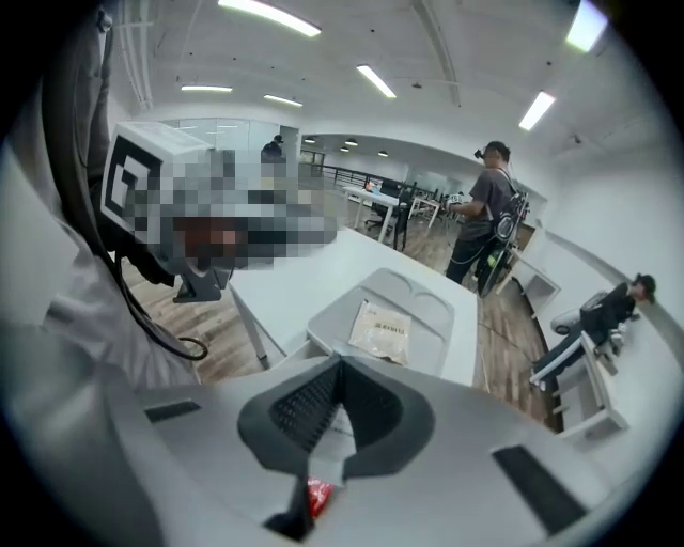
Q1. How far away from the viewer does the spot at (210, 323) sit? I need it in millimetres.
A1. 977 mm

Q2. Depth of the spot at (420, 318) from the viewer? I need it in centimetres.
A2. 26.2 cm

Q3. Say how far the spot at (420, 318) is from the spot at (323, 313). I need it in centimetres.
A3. 16.8 cm

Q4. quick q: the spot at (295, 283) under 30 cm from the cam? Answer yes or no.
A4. no

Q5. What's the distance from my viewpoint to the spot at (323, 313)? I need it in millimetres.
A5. 240 mm

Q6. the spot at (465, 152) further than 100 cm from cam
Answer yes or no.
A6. yes

